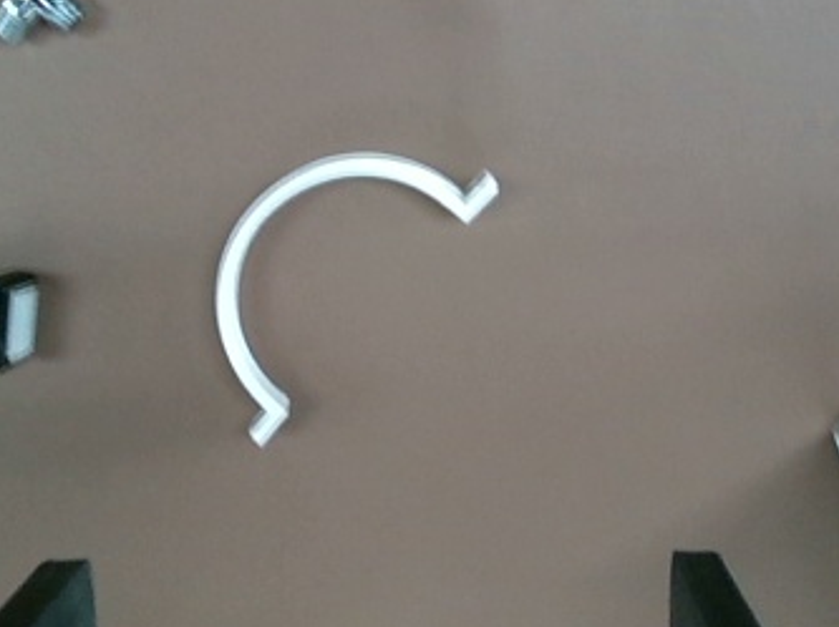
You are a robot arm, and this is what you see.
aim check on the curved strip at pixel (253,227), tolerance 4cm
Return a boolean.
False

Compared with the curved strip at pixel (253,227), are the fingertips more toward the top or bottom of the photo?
Bottom.

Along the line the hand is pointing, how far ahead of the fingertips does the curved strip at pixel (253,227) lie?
38.3cm.

